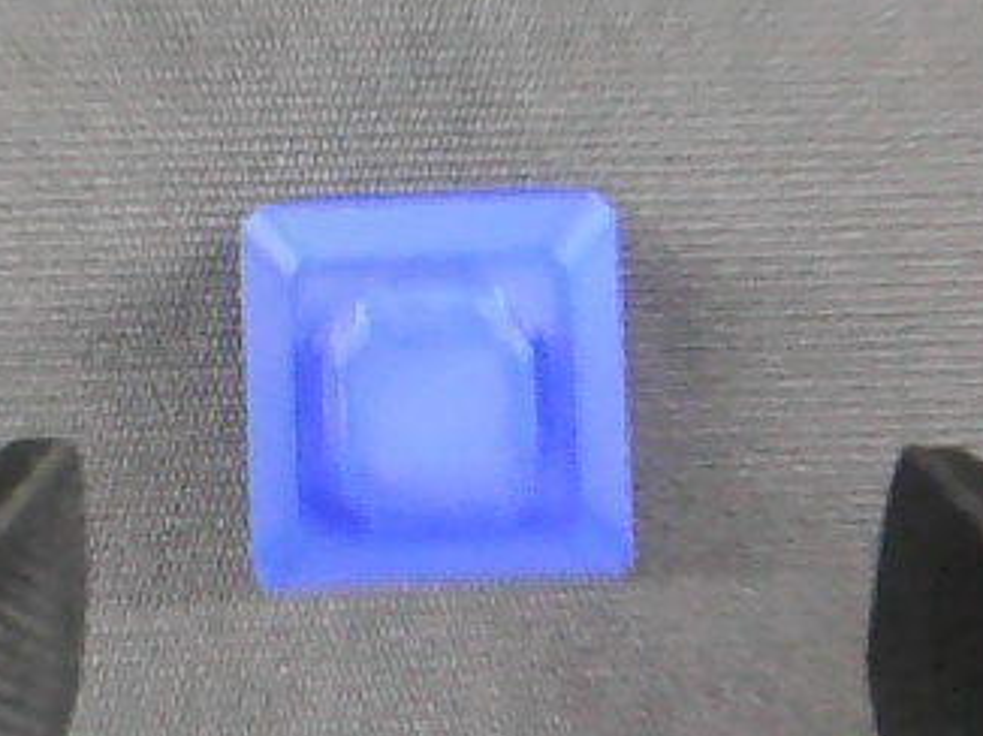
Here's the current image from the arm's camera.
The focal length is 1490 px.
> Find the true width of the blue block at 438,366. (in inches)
Approximately 1.7 inches.
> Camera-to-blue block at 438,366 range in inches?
Approximately 6.6 inches.
